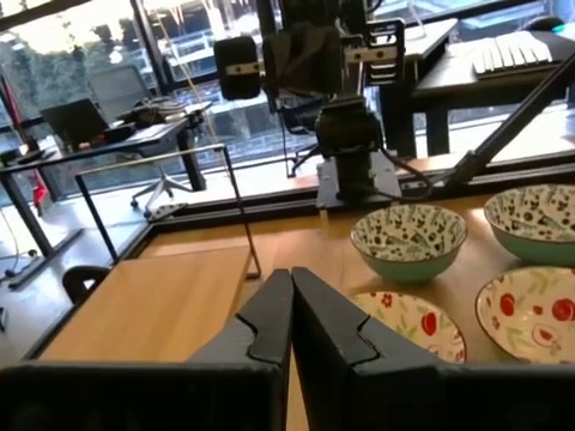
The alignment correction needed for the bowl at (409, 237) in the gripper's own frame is 17.2 cm right and 12.4 cm down.
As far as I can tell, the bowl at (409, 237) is 46.4 cm from the camera.
